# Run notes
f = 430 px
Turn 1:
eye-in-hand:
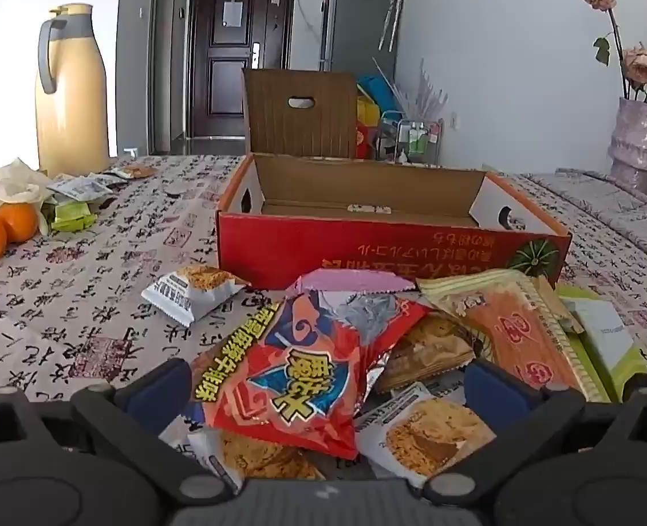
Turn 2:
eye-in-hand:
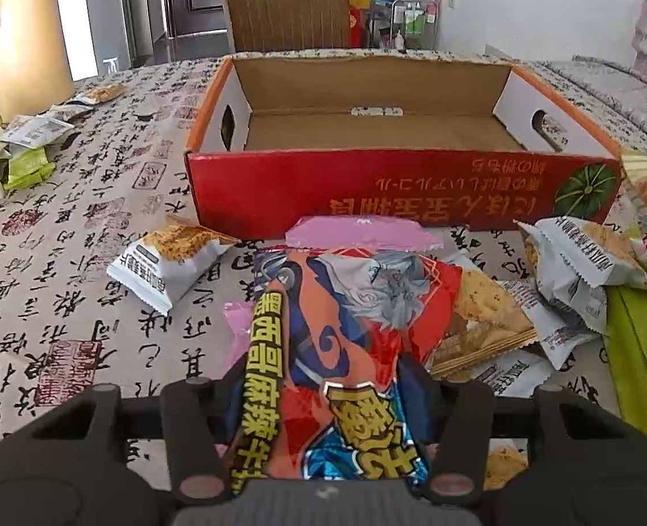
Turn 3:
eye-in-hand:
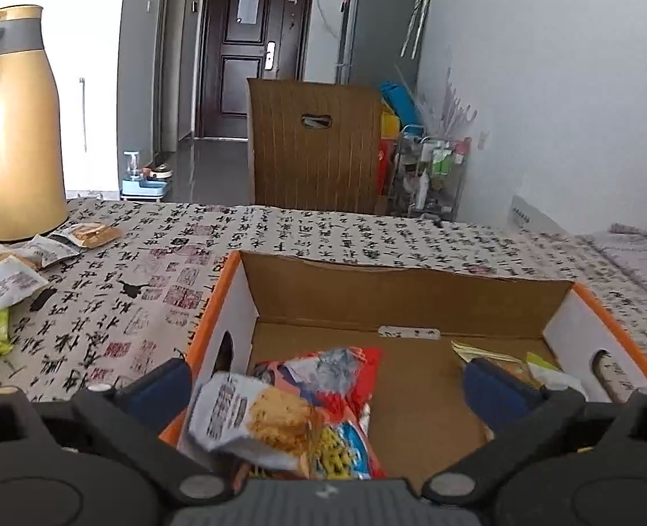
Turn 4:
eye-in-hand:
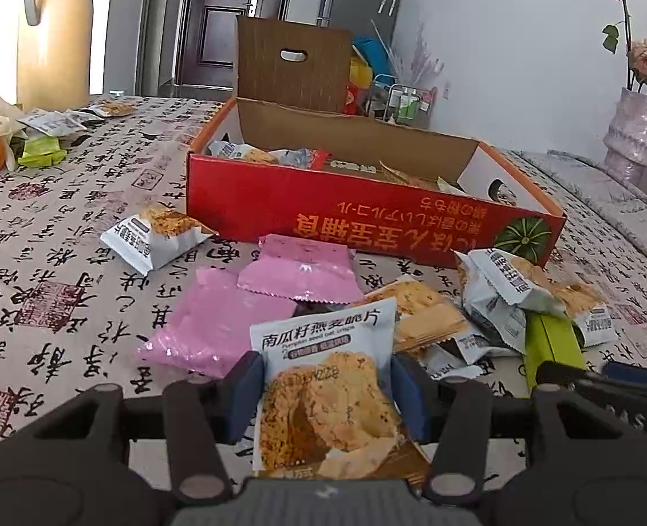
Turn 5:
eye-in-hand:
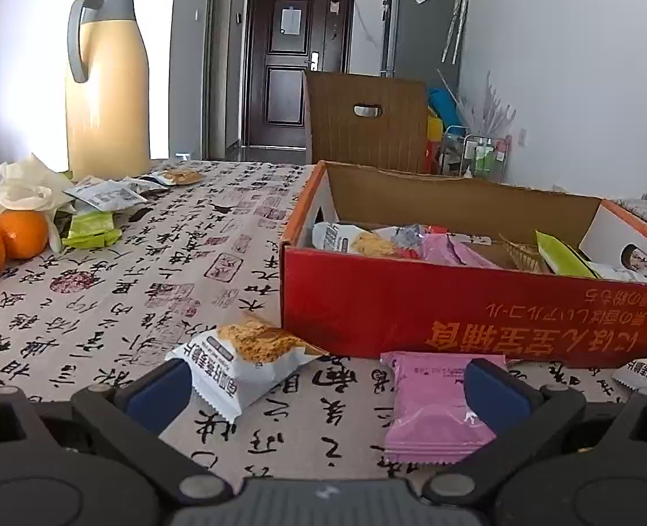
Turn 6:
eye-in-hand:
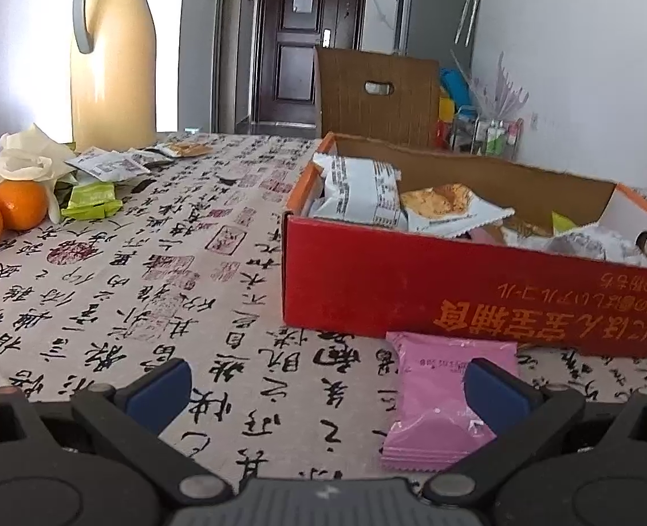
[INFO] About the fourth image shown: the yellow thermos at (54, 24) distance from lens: 49.6 centimetres
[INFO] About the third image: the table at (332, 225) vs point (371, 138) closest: the table at (332, 225)
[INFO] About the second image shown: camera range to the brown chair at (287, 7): 107.6 centimetres
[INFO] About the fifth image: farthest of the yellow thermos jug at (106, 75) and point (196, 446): the yellow thermos jug at (106, 75)
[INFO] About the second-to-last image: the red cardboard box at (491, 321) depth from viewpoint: 23.4 centimetres
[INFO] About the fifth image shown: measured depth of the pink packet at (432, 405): 18.0 centimetres
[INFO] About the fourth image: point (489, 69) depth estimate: 158.7 centimetres
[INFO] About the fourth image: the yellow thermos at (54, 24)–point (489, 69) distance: 163.1 centimetres
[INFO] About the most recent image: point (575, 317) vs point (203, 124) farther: point (203, 124)
